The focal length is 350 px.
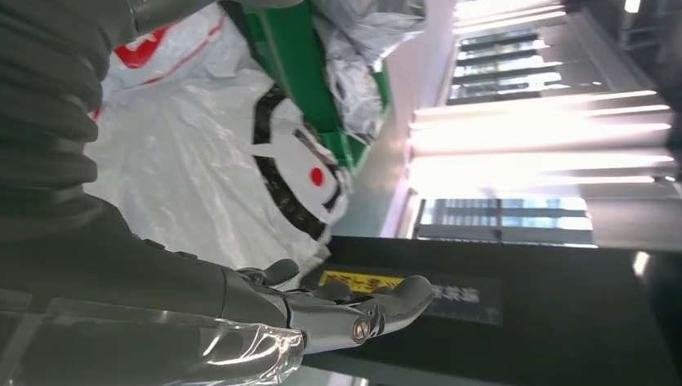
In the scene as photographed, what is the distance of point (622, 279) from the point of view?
0.29 m

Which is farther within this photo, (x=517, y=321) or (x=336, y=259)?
(x=336, y=259)

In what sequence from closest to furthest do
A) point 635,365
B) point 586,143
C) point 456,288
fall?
point 635,365 → point 456,288 → point 586,143

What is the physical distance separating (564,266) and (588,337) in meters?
0.07

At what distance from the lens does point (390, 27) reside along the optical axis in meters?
0.38

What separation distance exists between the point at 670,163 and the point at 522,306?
13.227ft

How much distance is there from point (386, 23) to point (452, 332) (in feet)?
1.03

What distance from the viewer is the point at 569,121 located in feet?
11.31

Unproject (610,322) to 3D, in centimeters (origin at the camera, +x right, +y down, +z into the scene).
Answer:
(20.4, 9.8, 26.3)

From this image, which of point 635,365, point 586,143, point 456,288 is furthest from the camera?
point 586,143

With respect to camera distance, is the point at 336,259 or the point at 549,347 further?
the point at 336,259

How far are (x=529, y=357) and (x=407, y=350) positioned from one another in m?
0.09

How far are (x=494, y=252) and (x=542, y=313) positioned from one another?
7.3 cm

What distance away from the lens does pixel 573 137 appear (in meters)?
3.46

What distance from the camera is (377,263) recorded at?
37.3cm

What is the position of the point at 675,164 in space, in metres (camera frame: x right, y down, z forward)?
(2.991, -0.256, 3.148)

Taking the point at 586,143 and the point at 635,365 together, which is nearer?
the point at 635,365

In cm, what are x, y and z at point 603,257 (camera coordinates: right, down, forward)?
(23.1, 5.7, 30.6)

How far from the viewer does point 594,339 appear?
0.843 ft

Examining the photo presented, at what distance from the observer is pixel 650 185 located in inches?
127.80

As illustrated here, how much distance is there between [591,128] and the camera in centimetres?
337.6

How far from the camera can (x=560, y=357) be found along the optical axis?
255 mm

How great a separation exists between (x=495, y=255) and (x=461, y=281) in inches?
1.77
